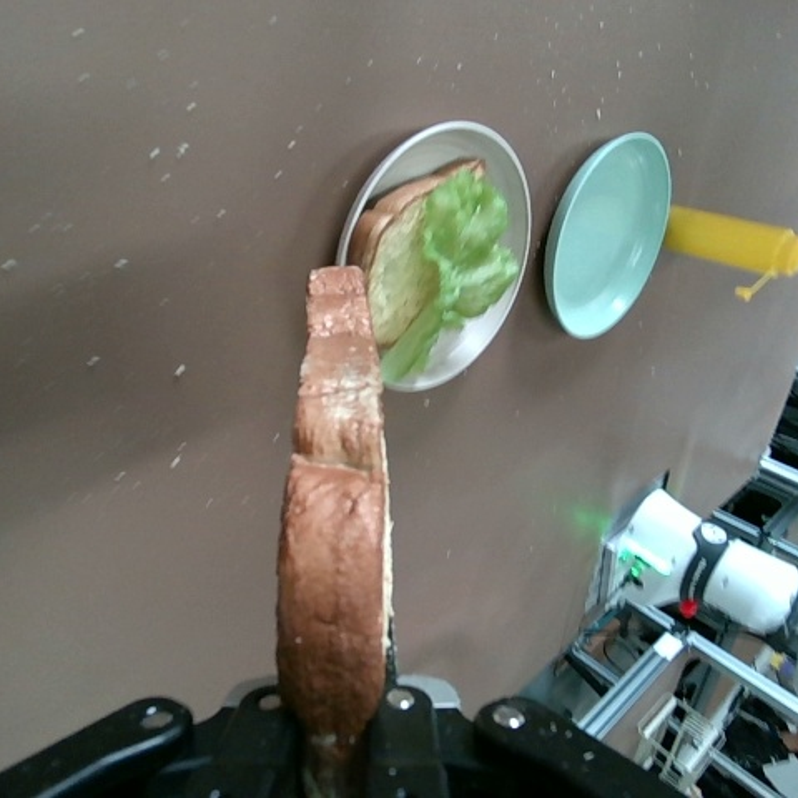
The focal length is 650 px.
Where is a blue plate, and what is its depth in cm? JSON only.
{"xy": [609, 225], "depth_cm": 65.5}
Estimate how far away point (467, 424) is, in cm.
63.0
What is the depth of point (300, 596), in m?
0.100
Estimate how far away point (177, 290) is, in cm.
37.0
